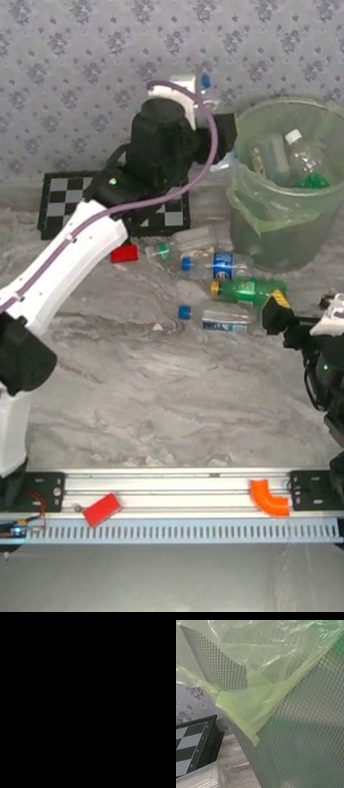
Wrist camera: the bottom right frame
**Question:** How far back from the lens is the point at (x=254, y=727), in centimetres? Answer in JSON.
**Answer:** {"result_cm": 27.7}

**Question:** How far back from the lens is the point at (x=219, y=773), in centimetres? Answer in JSON.
**Answer:** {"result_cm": 40.2}

**Question:** How far back from the lens is the point at (x=180, y=786), in centimetres? Answer in JSON.
**Answer:** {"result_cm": 39.4}

